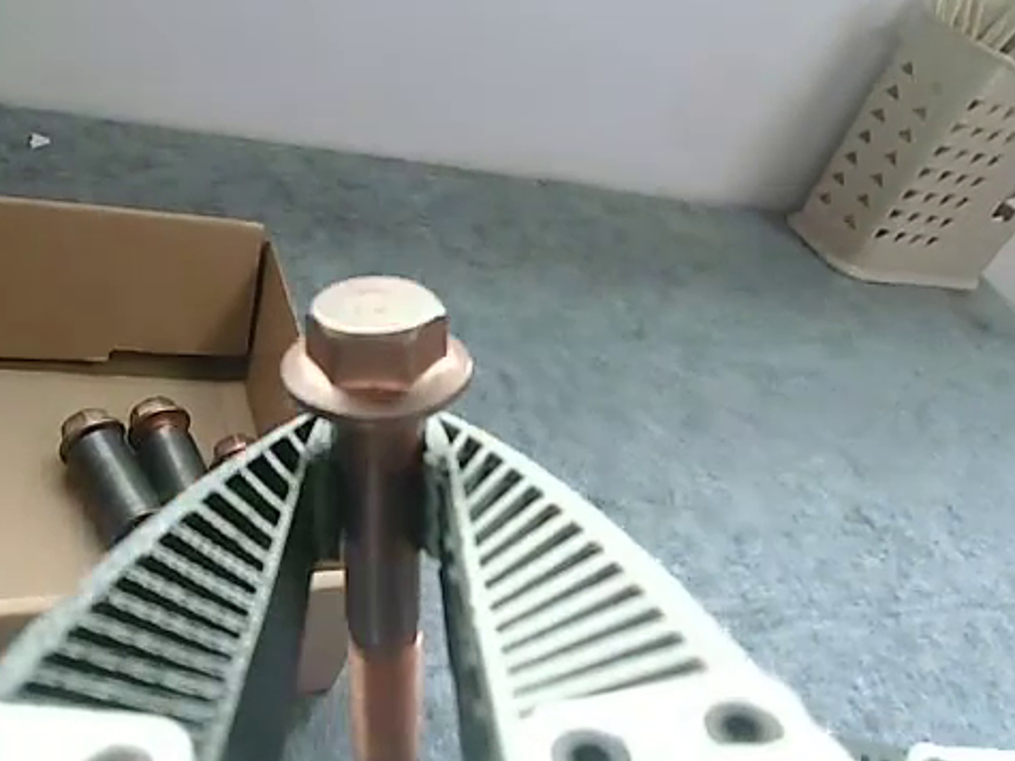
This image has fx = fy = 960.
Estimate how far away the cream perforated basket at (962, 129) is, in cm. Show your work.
Real span ≈ 16.2 cm
Opposite edges: (878, 281), (1011, 62)
Span in the image = √((1011 - 878)² + (281 - 62)²) = 256 px
Distance = focal length × real span / span in the image = 960 × 16.2 / 256 = 60.8 cm
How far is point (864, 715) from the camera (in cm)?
33.6
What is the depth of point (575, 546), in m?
0.099
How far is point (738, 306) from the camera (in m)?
0.554
